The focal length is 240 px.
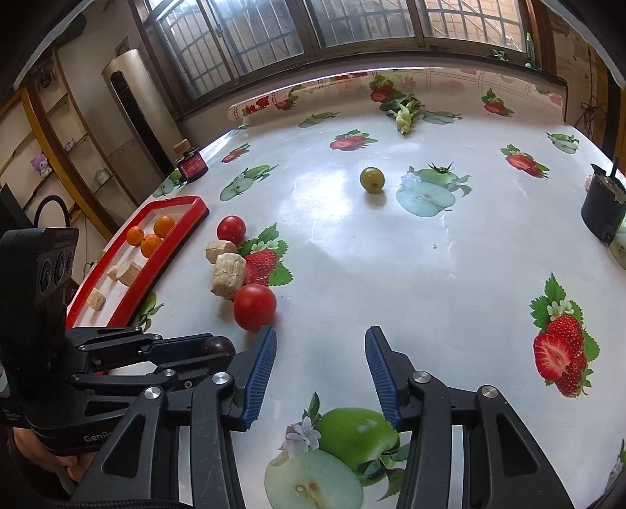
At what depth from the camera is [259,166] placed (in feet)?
1.199

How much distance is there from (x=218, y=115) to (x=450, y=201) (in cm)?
194.2

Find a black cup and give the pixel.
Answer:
(600, 209)

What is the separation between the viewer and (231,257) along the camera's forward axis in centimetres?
19.8

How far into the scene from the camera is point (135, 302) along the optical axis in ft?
0.733

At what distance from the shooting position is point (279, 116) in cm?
54.2

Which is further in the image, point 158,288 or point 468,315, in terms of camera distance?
point 158,288

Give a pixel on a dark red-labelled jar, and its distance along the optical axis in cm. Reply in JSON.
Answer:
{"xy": [192, 166], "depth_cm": 42.1}

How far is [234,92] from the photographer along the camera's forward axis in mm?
1289

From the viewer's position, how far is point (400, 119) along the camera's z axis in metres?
0.306

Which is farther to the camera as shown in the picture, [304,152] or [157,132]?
[157,132]

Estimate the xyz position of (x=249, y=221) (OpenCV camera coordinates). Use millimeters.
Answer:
(-80, -55, 266)

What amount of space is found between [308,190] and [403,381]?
24.1cm

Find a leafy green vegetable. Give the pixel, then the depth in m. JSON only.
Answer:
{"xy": [405, 113], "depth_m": 0.310}

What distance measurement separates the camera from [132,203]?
1.612 metres

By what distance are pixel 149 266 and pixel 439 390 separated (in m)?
0.300

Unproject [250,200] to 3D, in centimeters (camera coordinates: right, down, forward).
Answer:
(-8.9, -9.0, 29.8)

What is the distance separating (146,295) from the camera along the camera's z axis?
0.243 metres

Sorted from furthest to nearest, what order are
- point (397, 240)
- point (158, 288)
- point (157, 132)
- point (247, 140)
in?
1. point (157, 132)
2. point (247, 140)
3. point (158, 288)
4. point (397, 240)
